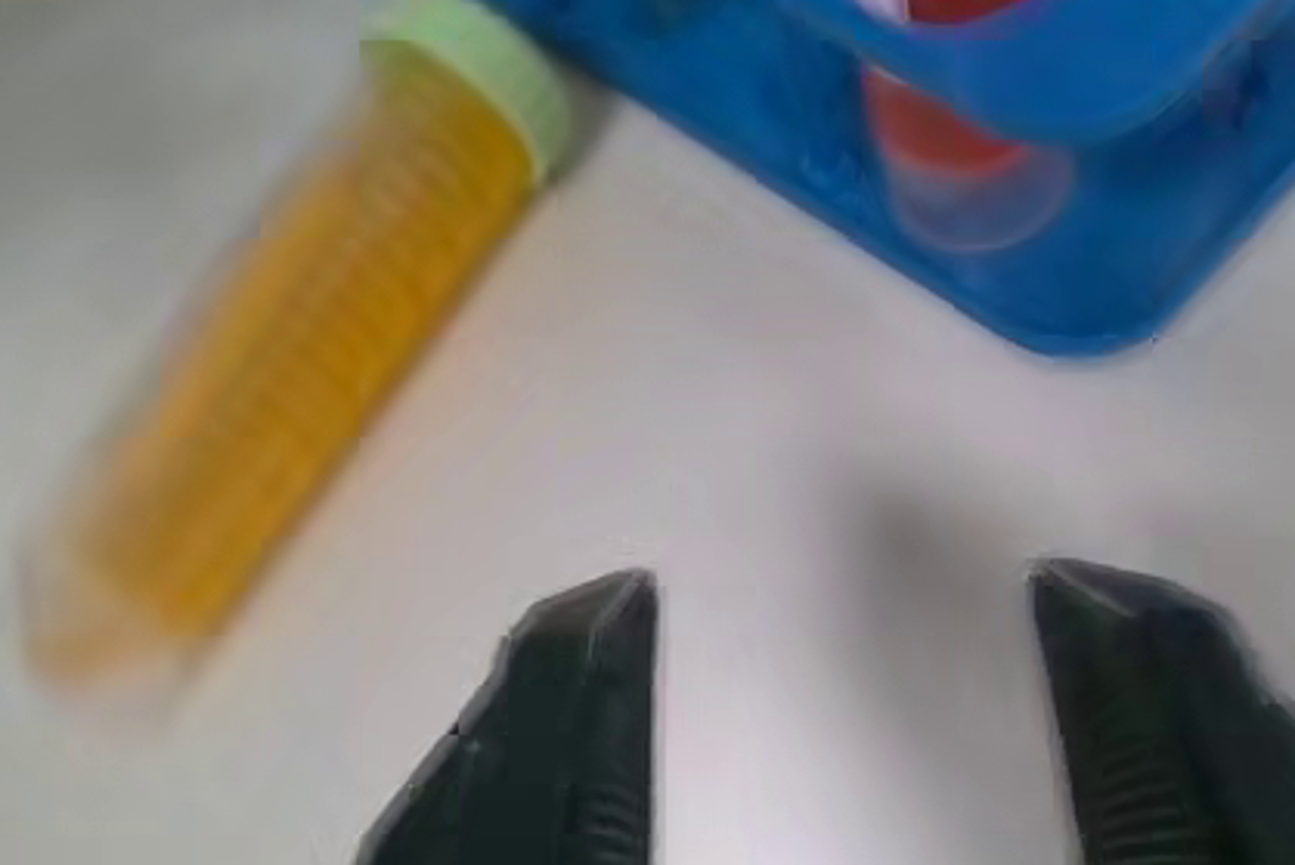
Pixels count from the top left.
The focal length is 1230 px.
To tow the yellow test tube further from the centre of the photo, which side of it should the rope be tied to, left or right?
left
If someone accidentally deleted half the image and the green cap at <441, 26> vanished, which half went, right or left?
left
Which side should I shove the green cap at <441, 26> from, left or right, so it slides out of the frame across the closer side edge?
right
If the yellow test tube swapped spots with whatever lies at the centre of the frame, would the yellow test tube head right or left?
right
